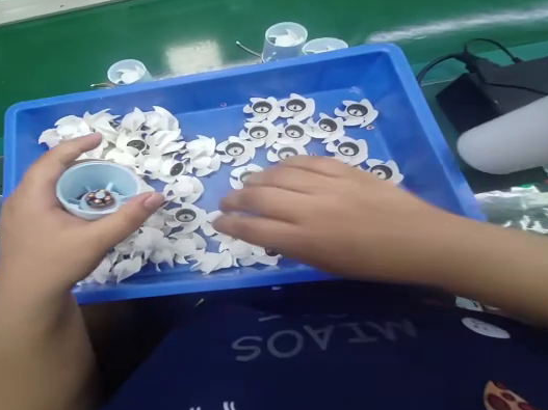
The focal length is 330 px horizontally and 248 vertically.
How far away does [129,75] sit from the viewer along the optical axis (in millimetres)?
389

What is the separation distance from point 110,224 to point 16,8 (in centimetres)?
63.0

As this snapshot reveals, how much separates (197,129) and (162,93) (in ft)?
0.240

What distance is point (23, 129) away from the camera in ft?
1.076

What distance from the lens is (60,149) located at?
0.591 ft

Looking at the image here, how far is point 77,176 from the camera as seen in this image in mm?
201

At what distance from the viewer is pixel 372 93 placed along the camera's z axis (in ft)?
1.310

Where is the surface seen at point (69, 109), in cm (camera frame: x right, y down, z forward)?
(-24.7, -15.2, 34.3)

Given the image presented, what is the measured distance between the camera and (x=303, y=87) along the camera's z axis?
0.413 m

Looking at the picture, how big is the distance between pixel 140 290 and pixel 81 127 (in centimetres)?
24.6

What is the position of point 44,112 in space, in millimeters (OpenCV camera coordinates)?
(-274, -145, 333)

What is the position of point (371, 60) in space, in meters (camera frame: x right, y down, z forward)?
(0.104, -0.209, 0.365)

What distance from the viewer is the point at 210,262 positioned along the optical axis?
34.1 centimetres

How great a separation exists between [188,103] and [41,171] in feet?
0.848

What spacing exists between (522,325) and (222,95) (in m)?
0.373

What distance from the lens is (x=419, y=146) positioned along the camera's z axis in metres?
0.356

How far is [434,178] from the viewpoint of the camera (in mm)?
352
